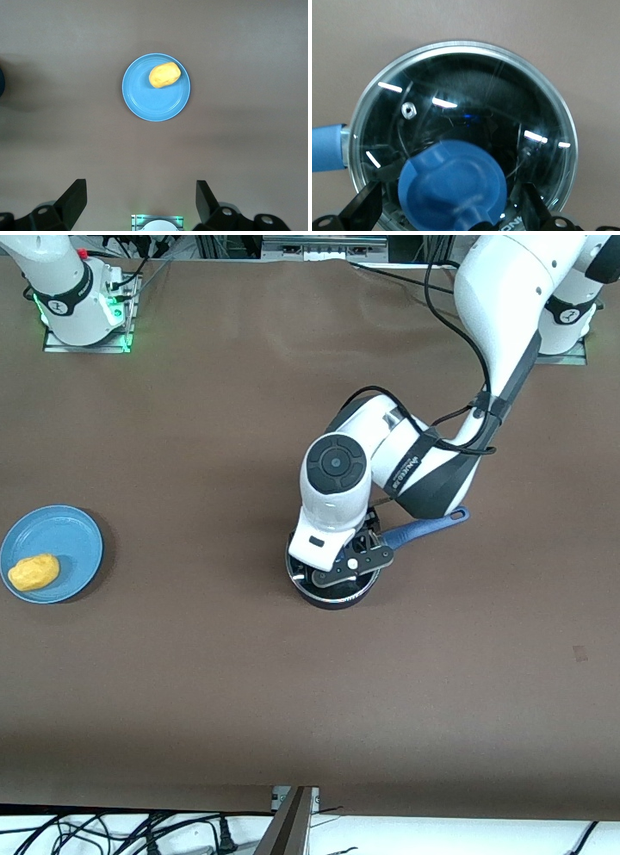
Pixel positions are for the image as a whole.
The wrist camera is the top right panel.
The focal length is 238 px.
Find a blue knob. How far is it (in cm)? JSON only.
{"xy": [451, 193], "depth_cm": 13.6}
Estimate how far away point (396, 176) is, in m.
0.19
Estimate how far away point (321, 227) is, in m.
0.10
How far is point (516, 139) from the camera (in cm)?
18.3
